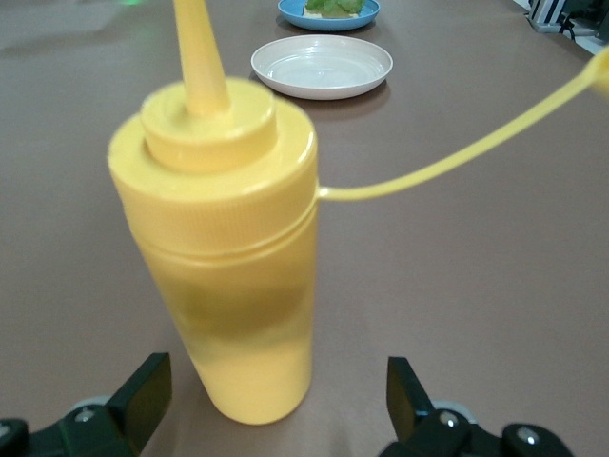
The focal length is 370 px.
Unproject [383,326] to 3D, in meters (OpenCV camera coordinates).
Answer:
(0.050, 0.063, 0.243)

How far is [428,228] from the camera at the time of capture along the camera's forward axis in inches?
12.15

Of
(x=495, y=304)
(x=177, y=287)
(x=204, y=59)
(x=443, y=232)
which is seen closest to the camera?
(x=204, y=59)

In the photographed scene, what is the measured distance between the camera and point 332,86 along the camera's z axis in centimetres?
48.9

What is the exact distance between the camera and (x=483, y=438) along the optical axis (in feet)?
0.335

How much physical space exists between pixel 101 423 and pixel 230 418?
0.113 meters

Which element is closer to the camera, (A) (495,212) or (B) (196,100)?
(B) (196,100)

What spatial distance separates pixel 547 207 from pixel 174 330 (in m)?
0.325

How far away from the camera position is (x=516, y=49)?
0.606 metres

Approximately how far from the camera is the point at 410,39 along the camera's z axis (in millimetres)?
637

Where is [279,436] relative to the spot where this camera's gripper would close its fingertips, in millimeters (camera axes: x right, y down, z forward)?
(-4, 51, 33)

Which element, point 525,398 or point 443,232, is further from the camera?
point 443,232

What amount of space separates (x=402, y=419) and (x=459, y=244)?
20.1 centimetres

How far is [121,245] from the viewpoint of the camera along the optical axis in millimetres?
295

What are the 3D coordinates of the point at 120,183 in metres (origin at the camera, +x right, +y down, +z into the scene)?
(-0.051, -0.013, 0.100)

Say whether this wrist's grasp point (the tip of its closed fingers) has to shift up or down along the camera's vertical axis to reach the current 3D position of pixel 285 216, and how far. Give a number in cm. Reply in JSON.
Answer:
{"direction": "up", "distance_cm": 6.4}

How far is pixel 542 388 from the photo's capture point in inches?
8.38

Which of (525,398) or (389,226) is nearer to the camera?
(525,398)

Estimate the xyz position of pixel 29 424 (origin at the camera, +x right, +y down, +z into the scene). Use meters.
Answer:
(-0.152, 0.107, 0.201)

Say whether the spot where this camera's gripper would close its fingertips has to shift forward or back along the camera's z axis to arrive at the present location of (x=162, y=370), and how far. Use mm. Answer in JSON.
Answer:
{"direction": "back", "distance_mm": 23}

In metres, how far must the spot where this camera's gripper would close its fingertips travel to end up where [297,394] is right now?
0.042

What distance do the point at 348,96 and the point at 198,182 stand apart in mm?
406

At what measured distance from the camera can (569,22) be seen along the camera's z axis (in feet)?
2.215

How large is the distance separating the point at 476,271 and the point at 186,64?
0.252 m

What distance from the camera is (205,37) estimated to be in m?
0.091

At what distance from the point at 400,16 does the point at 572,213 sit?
23.12 inches

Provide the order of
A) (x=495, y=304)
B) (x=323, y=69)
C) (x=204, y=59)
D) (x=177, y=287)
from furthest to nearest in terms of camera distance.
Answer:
(x=323, y=69) > (x=495, y=304) > (x=177, y=287) > (x=204, y=59)
